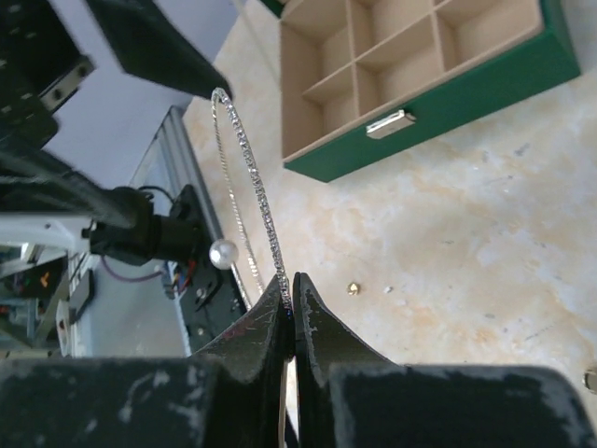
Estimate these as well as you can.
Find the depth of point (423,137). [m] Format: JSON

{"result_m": 0.329}

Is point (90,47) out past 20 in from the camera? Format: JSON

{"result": true}

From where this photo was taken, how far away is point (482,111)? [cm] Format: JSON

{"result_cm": 29.3}

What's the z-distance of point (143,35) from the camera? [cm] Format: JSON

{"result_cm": 20.0}

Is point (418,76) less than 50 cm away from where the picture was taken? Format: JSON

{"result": true}

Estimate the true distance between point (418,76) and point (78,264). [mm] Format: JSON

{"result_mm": 953}

